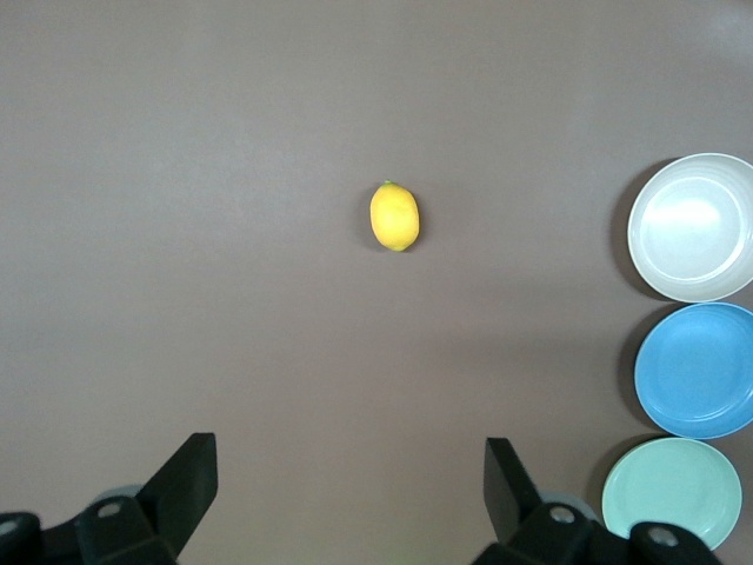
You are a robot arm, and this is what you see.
Input: Length of the lemon near (393, 203) (inches)? Leave out the unit.
Output: 3.3
Input: Width of the lemon near (393, 203) greater than 1 in?
Output: yes
Input: What is the true 3D distance from the blue plate near (694, 364) to the lemon near (393, 203) (inches)? Leave out the unit.
Output: 19.0
Input: Find the depth of the mint green plate near (678, 482). Report lengths in inches. Leave out the unit.
Output: 26.0
